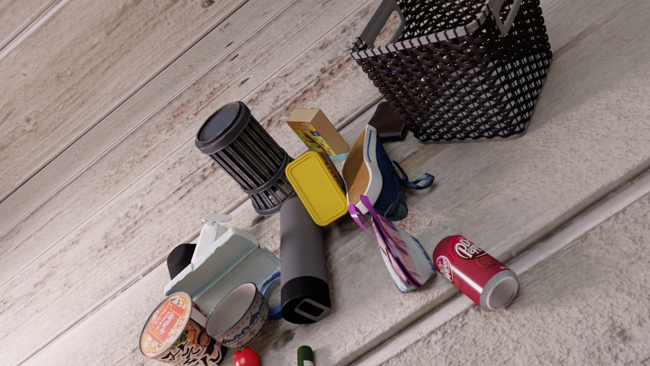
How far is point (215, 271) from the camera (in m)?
0.86
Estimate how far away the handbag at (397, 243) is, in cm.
69.9
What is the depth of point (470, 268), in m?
0.61
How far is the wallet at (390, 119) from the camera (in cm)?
101.9
